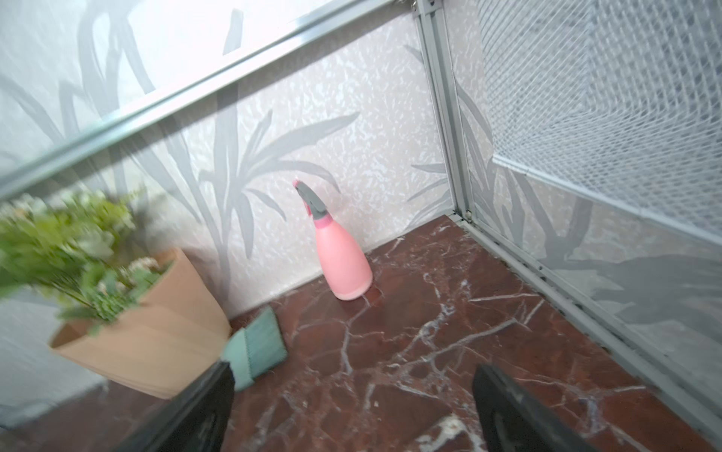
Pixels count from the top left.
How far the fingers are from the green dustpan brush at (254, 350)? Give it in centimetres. 41.9 centimetres.
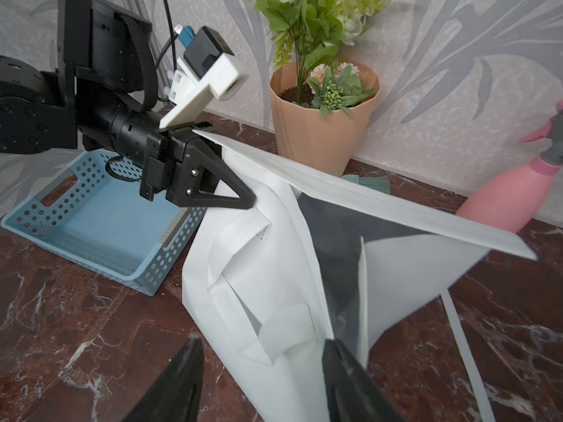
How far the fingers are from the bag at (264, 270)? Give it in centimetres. 14.3 centimetres.
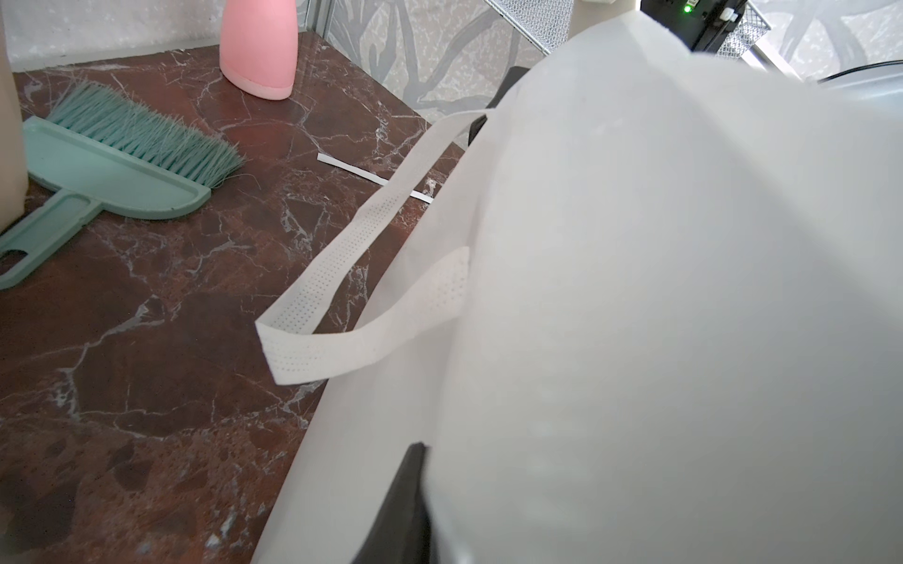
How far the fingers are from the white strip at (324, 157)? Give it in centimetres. 40.7 centimetres.
